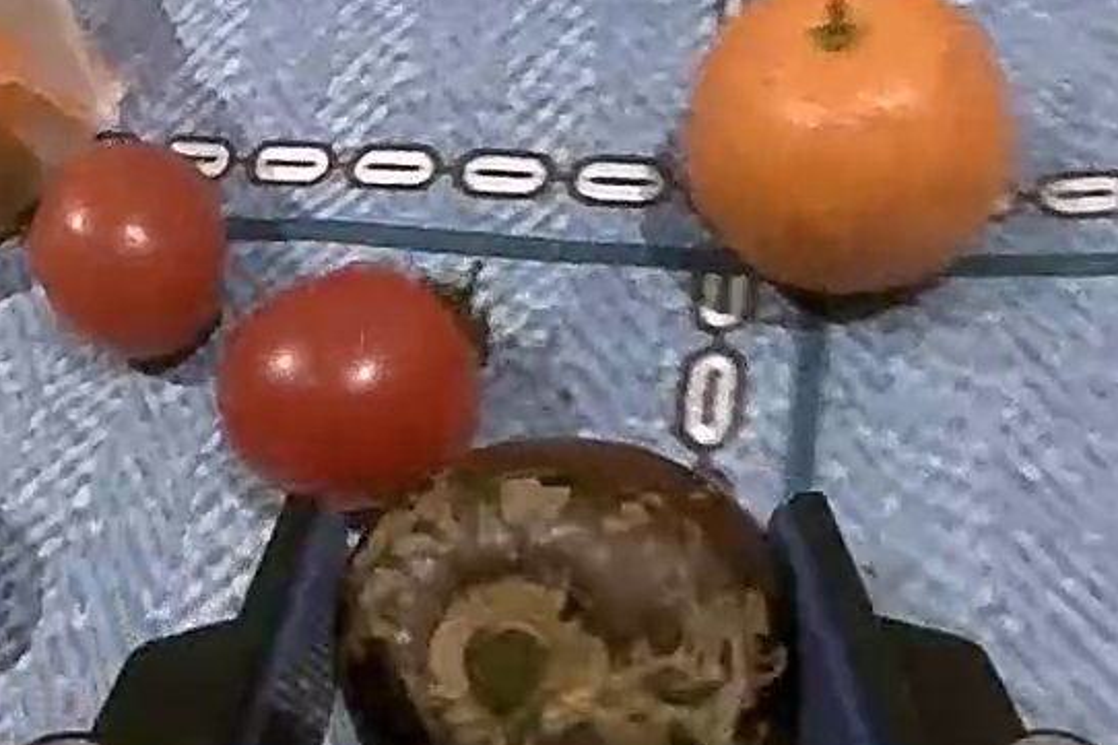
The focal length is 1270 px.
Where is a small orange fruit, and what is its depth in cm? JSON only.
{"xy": [850, 141], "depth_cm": 13.8}
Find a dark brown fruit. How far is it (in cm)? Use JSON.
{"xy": [564, 653], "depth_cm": 10.0}
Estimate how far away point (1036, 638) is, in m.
0.13
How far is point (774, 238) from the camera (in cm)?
14.6
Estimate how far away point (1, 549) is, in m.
0.15
